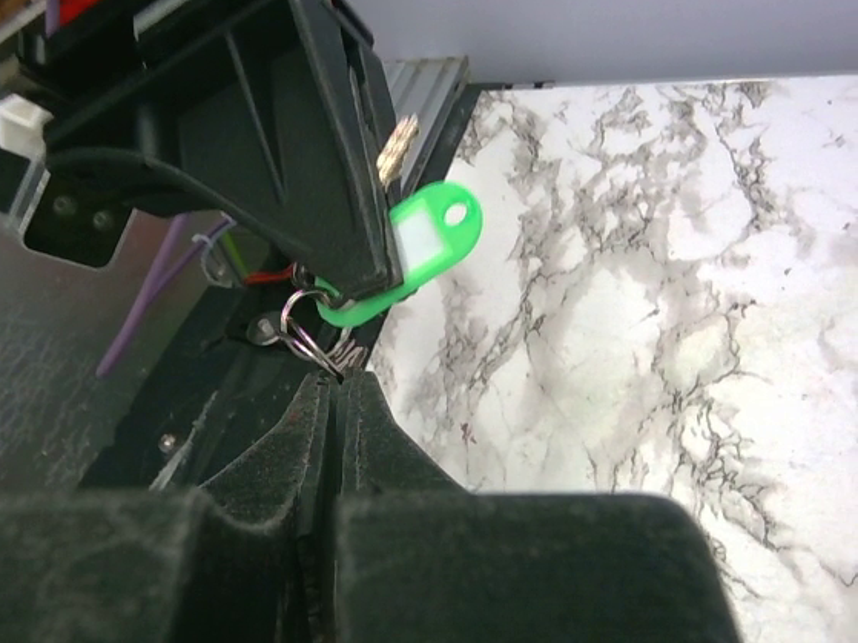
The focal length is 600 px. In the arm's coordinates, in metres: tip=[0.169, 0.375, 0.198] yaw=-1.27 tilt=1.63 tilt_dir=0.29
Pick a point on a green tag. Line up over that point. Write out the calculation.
Green tag: at (436, 224)
Where the gripper would land: (444, 615)
Offset right in the picture ≈ 0.028 m
Offset up in the picture ≈ 0.023 m
Picture right, in the arm's axes = (cos(yaw), sin(yaw)) = (cos(-1.27), sin(-1.27)) = (0.296, -0.955)
Picture up, in the arm's axes = (-sin(yaw), cos(yaw)) = (0.955, 0.296)
Move = offset right × picture right + offset up × picture up = 0.028 × (0.296, -0.955) + 0.023 × (0.955, 0.296) = (0.030, -0.020) m
Target = tip + move = (0.169, 0.375) + (0.030, -0.020) = (0.199, 0.355) m
Length of the move = √(0.030² + (-0.020)²) = 0.036 m
Lined up before the move (within 0.02 m)? 0.036 ≥ 0.02, so no
